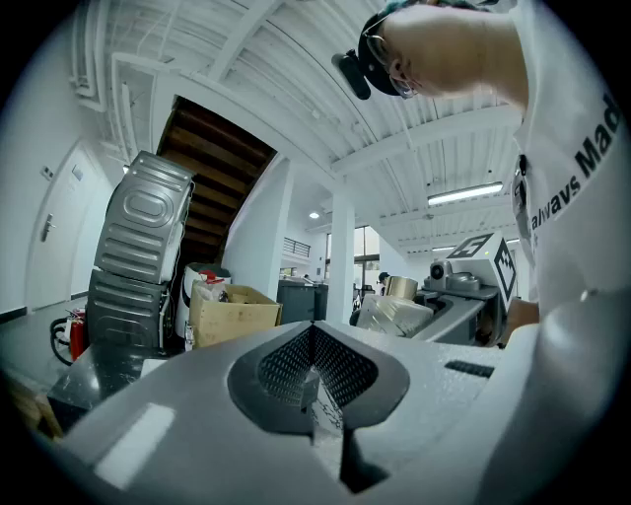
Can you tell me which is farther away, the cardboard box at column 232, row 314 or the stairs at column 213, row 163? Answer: the stairs
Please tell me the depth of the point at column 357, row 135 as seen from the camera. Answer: approx. 140.6 centimetres
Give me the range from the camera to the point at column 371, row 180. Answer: approx. 210.3 centimetres
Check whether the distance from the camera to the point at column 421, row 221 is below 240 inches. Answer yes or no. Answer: yes
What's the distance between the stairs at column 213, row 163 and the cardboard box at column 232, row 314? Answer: approx. 172.3 centimetres
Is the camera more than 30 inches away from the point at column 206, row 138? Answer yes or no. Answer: yes
